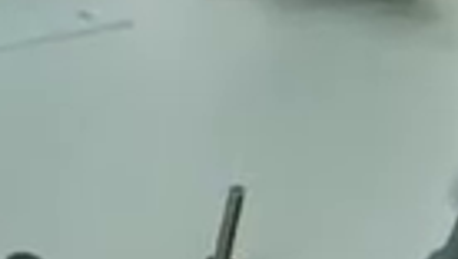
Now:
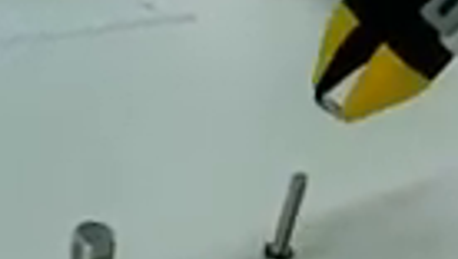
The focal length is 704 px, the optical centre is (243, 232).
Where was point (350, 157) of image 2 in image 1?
[289, 165]
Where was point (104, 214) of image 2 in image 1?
[35, 244]
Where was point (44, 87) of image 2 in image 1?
out of view
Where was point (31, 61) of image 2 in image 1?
out of view
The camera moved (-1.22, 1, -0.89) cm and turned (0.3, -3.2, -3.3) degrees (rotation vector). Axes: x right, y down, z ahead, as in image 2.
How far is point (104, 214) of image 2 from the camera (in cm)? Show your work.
In image 1: (35, 244)
Lens distortion: too large to triangulate
Depth: about 41.0 cm
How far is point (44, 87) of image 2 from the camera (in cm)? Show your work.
In image 1: out of view, so can't triangulate
Depth: about 51.4 cm
